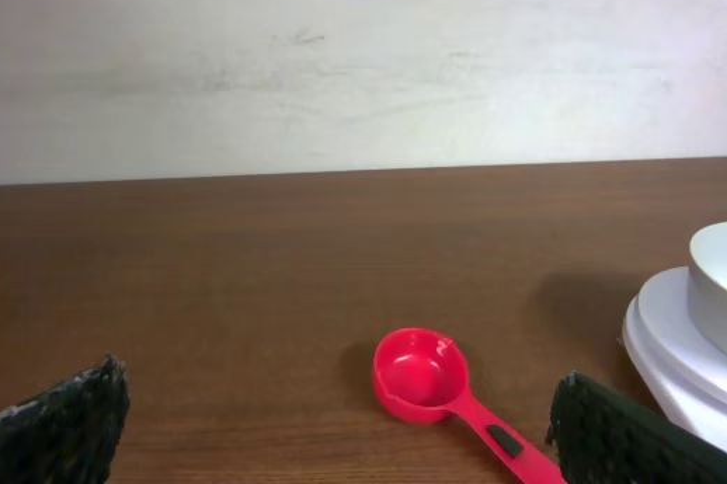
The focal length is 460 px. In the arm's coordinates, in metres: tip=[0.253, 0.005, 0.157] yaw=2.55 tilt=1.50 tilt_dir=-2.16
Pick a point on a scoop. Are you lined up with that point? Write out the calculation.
Scoop: at (423, 390)
Going straight down, the gripper lands: below the image
Gap right in the image ~ 0.041 m
Gap up in the image ~ 0.142 m
Image right, in the arm's axes = (cos(yaw), sin(yaw)) = (cos(2.55), sin(2.55)) = (-0.830, 0.558)
Image up, in the arm's axes = (-sin(yaw), cos(yaw)) = (-0.558, -0.830)
Move = gap right * image right + gap up * image up = 0.041 * (-0.830, 0.558) + 0.142 * (-0.558, -0.830) = (-0.113, -0.095) m
Target = tip + move = (0.253, 0.005) + (-0.113, -0.095) = (0.140, -0.090) m
Length of the move = sqrt((-0.113)**2 + (-0.095)**2) = 0.148 m
Lined up (within 0.02 m)? 0.148 >= 0.02, so no
